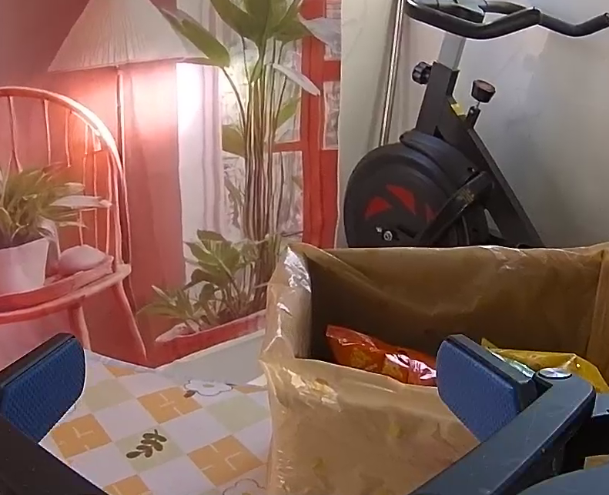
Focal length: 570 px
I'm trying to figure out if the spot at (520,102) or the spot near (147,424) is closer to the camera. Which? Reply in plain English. The spot near (147,424) is closer.
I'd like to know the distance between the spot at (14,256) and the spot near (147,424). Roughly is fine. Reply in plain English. I'd say 414 mm.
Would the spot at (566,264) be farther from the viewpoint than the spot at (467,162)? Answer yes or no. No
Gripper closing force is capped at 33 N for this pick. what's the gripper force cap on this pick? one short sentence The closing force is capped at 33 N.
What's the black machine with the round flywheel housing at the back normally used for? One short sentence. It's used for indoor cycling workouts.
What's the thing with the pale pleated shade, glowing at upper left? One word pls Lamp
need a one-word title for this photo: Snacks
